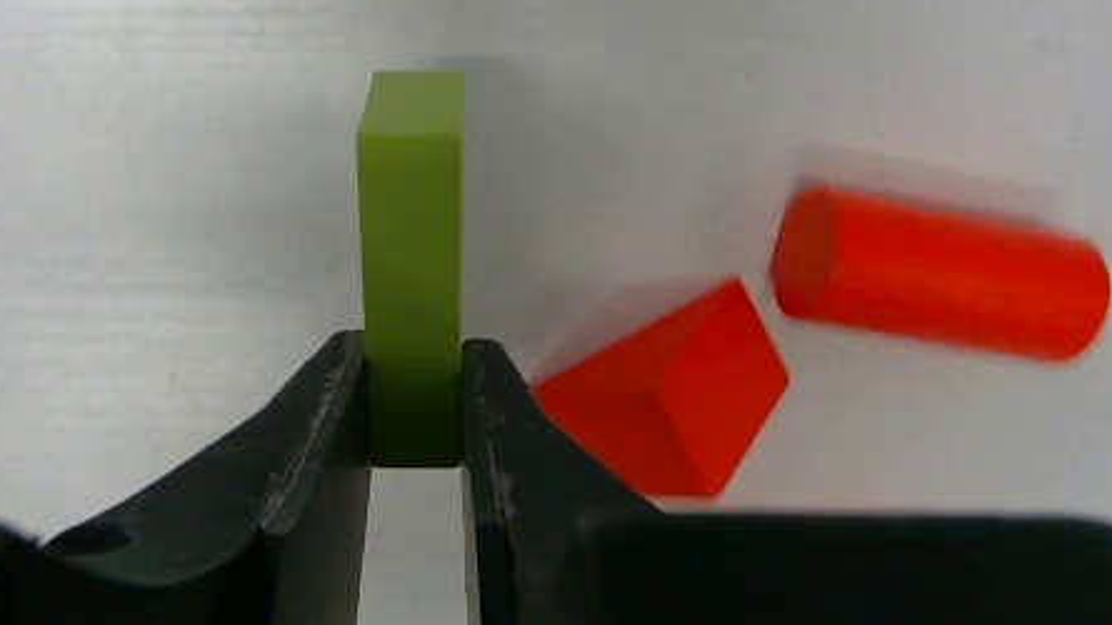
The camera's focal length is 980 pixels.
To place the red block seen at x=668, y=406 at the cylinder, the robot would have to move it horizontally to the right in the image.
Toward the cylinder, the red block seen at x=668, y=406 must move in the image in this vertical direction: up.
